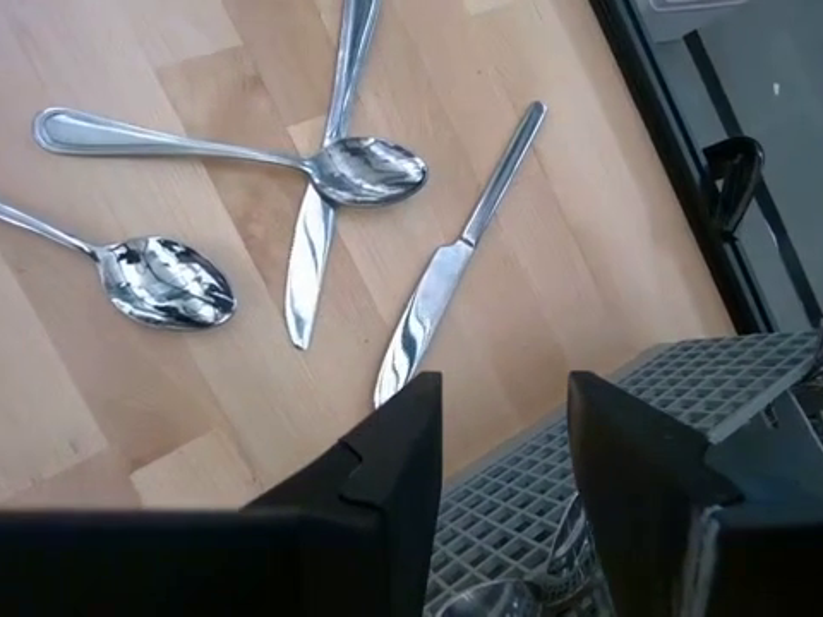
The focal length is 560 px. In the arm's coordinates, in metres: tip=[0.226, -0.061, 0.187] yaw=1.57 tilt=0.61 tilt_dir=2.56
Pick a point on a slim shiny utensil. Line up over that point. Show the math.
Slim shiny utensil: at (426, 309)
Going straight down, the gripper lands at: (340, 388)
Offset right in the image ~ 0.046 m
Offset up in the image ~ 0.043 m
Image right, in the arm's axes = (cos(yaw), sin(yaw)) = (cos(1.57), sin(1.57)) = (0.001, 1.000)
Image up, in the arm's axes = (-sin(yaw), cos(yaw)) = (-1.000, 0.001)
Move = offset right * image right + offset up * image up = 0.046 * (0.001, 1.000) + 0.043 * (-1.000, 0.001) = (-0.043, 0.046) m
Goal = tip + move = (0.226, -0.061) + (-0.043, 0.046) = (0.183, -0.015) m
Distance to move = sqrt((-0.043)**2 + 0.046**2) = 0.063 m
Lined up already (within 0.02 m)? 0.063 >= 0.02, so no
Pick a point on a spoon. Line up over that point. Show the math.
Spoon: at (364, 172)
Going straight down, the gripper lands at: (340, 388)
Offset right in the image ~ 0.005 m
Offset up in the image ~ 0.110 m
Image right, in the arm's axes = (cos(yaw), sin(yaw)) = (cos(1.57), sin(1.57)) = (0.001, 1.000)
Image up, in the arm's axes = (-sin(yaw), cos(yaw)) = (-1.000, 0.001)
Move = offset right * image right + offset up * image up = 0.005 * (0.001, 1.000) + 0.110 * (-1.000, 0.001) = (-0.110, 0.005) m
Goal = tip + move = (0.226, -0.061) + (-0.110, 0.005) = (0.116, -0.056) m
Distance to move = sqrt((-0.110)**2 + 0.005**2) = 0.110 m
Lined up already (within 0.02 m)? 0.110 >= 0.02, so no
